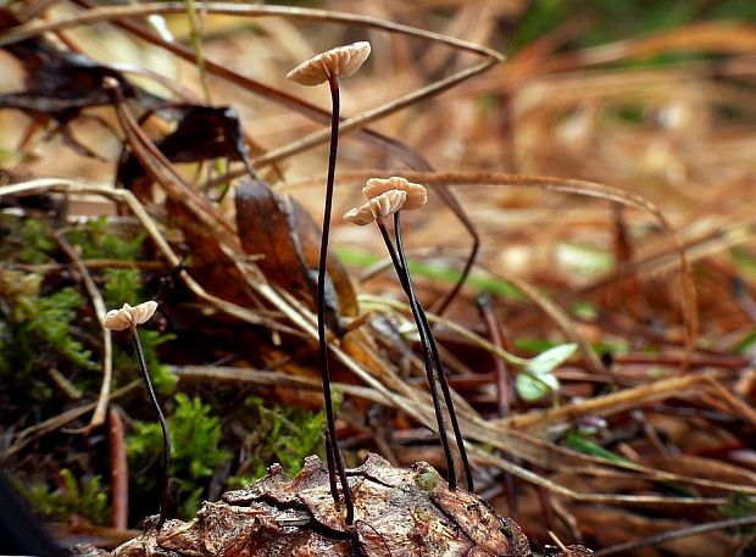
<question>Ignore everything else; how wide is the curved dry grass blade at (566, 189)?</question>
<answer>Approximately 0.2 centimeters</answer>
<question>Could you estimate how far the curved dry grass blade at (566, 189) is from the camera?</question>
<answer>Approximately 20.6 centimeters</answer>
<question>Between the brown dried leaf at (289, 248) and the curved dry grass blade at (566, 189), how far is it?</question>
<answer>Approximately 4.2 centimeters</answer>
